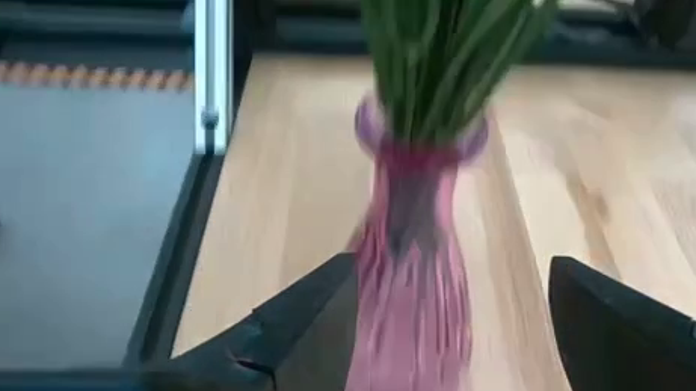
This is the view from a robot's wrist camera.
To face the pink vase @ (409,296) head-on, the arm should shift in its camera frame down.
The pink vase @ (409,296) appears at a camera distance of 16.4 centimeters.
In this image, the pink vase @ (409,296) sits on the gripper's left.
